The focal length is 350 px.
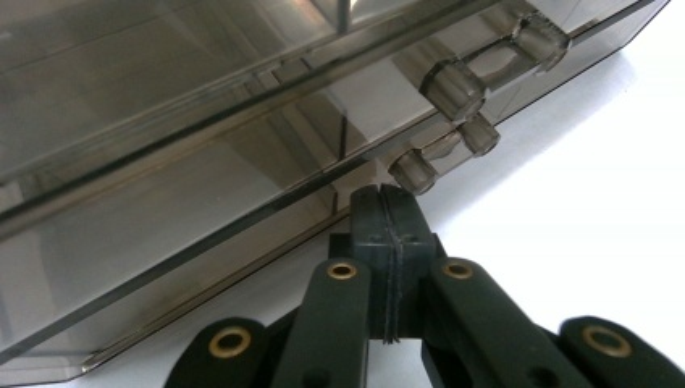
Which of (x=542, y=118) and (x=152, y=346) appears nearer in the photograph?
(x=152, y=346)

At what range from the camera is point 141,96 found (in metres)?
0.039

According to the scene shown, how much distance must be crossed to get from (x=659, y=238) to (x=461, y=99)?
10.5 cm

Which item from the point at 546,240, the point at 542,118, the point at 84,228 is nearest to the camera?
the point at 84,228

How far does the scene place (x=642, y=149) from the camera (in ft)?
0.439

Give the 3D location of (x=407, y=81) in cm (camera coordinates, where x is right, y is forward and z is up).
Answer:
(1.3, 6.9, 2.2)

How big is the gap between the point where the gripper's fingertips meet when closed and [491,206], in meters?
0.042

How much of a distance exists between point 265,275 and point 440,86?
0.072 m

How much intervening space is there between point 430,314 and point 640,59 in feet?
0.538

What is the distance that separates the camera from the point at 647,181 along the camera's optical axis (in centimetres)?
12.8

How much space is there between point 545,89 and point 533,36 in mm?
70

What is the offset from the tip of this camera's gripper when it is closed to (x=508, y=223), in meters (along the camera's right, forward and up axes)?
(0.046, 0.004, -0.003)

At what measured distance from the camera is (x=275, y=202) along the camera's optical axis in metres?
0.077

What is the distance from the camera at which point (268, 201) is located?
0.244ft

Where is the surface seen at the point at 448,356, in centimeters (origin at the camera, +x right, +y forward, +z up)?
(2.0, 6.5, -3.0)

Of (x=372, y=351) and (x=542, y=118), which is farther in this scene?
(x=542, y=118)

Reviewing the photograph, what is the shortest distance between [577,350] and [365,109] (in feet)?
0.174

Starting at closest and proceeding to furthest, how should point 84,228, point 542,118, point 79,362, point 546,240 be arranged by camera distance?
point 84,228
point 79,362
point 546,240
point 542,118

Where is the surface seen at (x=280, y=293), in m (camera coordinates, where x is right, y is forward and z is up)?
(-0.019, 0.104, -0.029)

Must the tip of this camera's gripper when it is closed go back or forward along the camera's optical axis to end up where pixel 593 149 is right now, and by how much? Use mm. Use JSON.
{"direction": "forward", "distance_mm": 19}

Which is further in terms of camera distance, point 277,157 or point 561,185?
point 561,185

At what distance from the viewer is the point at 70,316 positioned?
0.064 m

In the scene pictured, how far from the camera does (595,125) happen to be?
13.7 cm

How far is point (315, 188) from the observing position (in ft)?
0.277

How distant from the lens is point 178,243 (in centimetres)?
6.6

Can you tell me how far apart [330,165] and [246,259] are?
3.8cm

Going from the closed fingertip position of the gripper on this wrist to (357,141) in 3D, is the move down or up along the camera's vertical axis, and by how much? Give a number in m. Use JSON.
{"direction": "up", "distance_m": 0.019}
